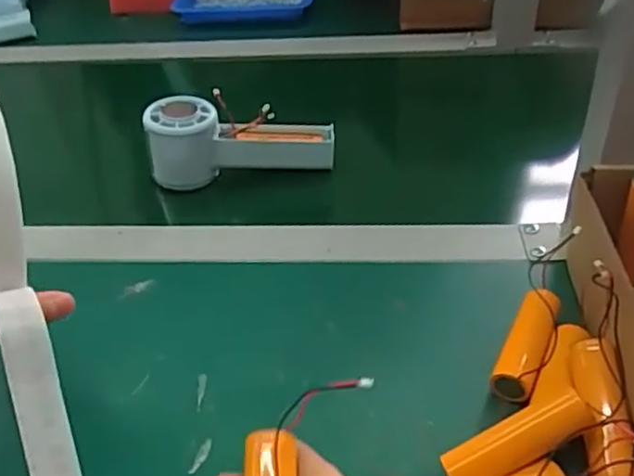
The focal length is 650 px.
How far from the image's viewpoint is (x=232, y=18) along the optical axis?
2.609ft

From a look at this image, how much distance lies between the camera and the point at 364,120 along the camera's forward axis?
29.99 inches

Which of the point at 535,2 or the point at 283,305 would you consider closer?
the point at 283,305

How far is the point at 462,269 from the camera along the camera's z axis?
42.9 centimetres

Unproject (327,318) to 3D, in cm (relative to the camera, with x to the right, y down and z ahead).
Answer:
(0.7, 5.1, 40.8)

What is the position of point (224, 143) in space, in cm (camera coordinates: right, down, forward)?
(-7.4, -7.5, 51.8)

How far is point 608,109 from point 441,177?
41.6 centimetres

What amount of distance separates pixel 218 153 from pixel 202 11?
1.186ft

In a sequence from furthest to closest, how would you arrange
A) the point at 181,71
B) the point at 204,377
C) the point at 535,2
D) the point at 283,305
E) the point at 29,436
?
the point at 181,71 → the point at 535,2 → the point at 283,305 → the point at 204,377 → the point at 29,436

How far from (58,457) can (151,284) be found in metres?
0.18

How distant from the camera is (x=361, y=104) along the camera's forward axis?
29.54 inches

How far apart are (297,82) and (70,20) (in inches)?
13.68

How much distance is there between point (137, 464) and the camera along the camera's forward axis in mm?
334

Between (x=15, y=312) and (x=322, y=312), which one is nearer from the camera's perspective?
(x=15, y=312)

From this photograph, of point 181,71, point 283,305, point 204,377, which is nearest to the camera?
point 204,377

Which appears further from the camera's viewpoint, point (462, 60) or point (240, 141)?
point (462, 60)

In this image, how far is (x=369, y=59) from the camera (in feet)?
2.36

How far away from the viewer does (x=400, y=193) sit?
0.80 metres

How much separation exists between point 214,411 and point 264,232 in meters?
0.16

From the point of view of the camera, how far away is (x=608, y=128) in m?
0.38

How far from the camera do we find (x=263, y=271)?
0.45 meters

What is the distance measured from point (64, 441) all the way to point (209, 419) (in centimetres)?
9.5

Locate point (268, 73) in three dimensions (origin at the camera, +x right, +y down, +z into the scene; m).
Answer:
(-0.055, -0.186, 0.738)
